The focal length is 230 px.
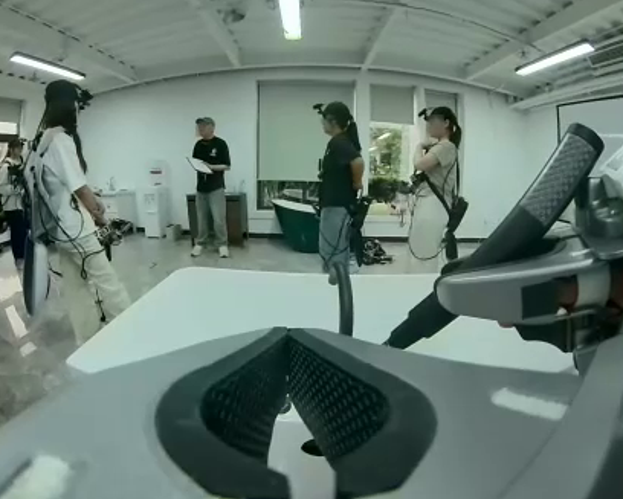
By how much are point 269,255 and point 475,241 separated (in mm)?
3427

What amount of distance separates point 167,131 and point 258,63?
1.766 meters

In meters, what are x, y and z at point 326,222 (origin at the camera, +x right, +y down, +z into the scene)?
(0.101, -0.187, 1.581)

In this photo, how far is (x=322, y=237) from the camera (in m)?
1.634

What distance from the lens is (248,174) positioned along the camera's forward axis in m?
3.173

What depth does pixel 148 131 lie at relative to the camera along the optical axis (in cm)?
283.1

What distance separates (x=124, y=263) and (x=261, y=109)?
9.323 ft

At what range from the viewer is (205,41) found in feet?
6.756

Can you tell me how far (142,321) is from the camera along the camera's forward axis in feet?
2.025

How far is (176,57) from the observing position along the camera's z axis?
90.46 inches

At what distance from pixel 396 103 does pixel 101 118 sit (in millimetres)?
5016

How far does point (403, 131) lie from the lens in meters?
3.230

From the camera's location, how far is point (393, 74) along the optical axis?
287.8cm

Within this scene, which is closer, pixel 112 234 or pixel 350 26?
pixel 112 234

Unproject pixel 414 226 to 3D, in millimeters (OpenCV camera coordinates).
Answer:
(794, -163, 1725)

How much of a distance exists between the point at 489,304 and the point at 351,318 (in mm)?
261

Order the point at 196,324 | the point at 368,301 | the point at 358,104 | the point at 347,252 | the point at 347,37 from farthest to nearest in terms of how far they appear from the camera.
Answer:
the point at 358,104 → the point at 347,37 → the point at 347,252 → the point at 368,301 → the point at 196,324

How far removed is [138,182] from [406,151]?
4.369 m

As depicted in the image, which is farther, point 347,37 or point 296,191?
point 296,191

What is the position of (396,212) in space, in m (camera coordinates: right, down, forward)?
(1.346, -0.557, 3.567)

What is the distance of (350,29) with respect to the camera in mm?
2036

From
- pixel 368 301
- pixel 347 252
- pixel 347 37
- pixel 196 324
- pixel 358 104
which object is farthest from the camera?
pixel 358 104

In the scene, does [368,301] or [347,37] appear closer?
[368,301]
